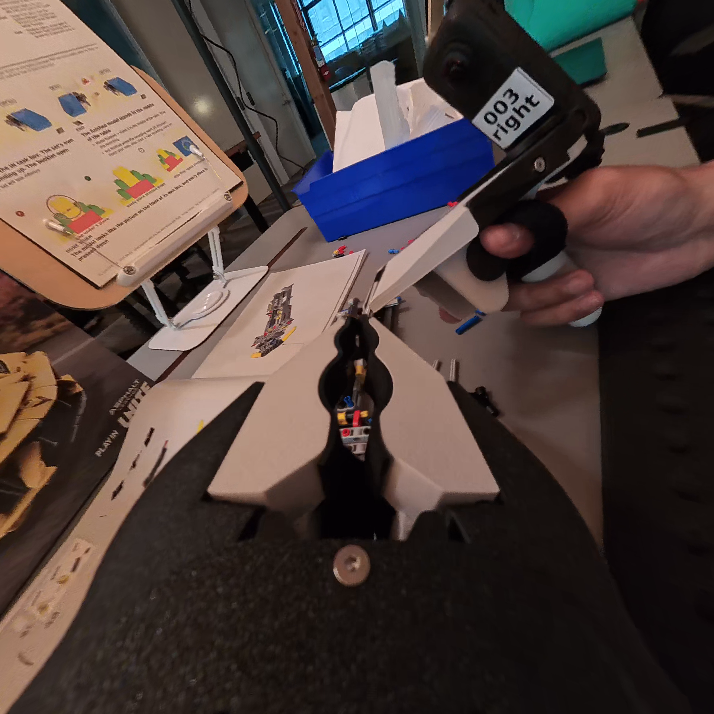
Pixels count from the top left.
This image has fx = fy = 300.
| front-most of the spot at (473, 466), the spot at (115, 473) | the spot at (473, 466) |
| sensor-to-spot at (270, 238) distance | 71.0 cm |
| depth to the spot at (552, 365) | 21.6 cm |
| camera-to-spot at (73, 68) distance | 39.2 cm |
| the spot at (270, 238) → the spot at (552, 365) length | 66.7 cm |
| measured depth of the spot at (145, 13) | 324.5 cm |
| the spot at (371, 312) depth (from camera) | 15.7 cm |
